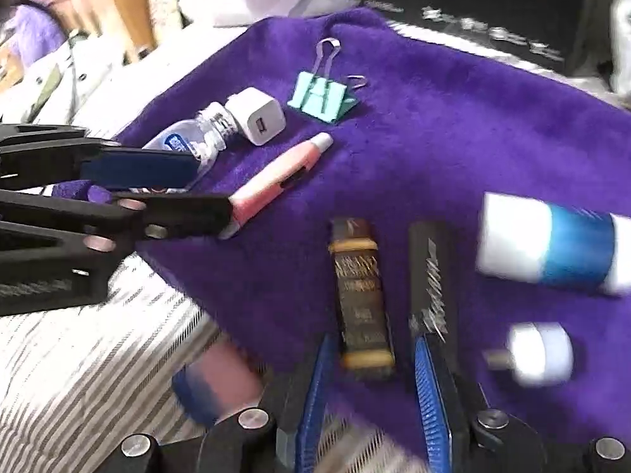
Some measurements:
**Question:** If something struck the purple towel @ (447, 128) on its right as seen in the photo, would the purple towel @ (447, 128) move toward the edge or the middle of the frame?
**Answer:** the middle

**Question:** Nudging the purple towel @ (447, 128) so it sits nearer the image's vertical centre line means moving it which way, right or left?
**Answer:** left

